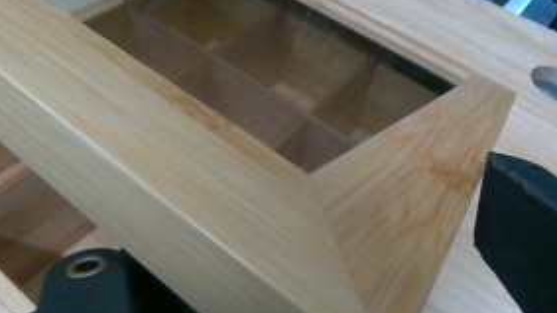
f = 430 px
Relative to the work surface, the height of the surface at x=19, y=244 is 1.5in.
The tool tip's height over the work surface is 5.5in.
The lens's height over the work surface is 9.1in.
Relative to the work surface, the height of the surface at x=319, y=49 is 2.1in.
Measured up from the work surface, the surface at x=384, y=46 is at 3.0in.
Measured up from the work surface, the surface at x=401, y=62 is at 2.9in.
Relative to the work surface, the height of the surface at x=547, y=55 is 0.0in.
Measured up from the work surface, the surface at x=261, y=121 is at 2.2in.
